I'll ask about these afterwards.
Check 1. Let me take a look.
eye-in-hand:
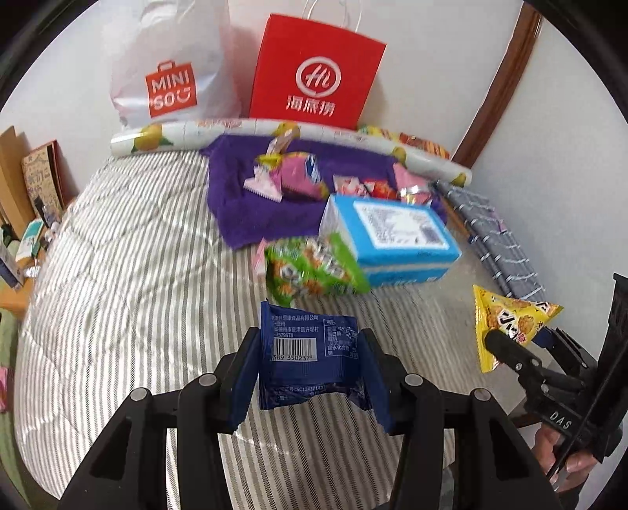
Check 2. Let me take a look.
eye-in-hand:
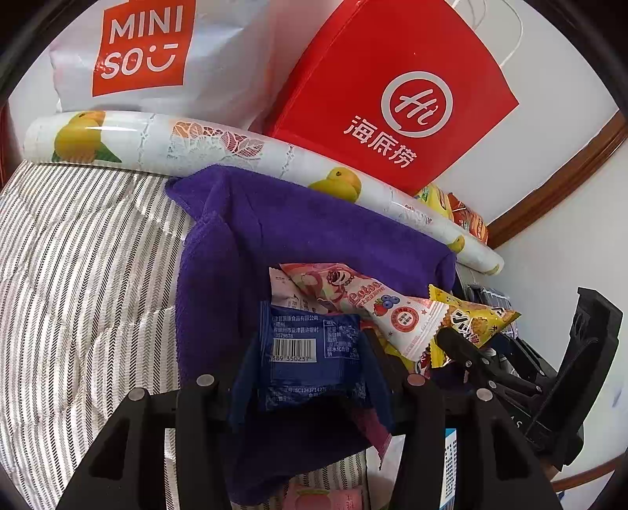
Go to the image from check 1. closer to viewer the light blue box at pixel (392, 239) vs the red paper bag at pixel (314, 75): The light blue box
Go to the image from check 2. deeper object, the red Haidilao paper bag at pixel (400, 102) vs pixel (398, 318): The red Haidilao paper bag at pixel (400, 102)
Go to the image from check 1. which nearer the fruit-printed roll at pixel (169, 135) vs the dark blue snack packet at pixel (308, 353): The dark blue snack packet
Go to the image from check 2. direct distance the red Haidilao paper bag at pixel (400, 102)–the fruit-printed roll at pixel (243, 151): 164 mm
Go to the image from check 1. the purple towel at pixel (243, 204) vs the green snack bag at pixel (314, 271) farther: The purple towel
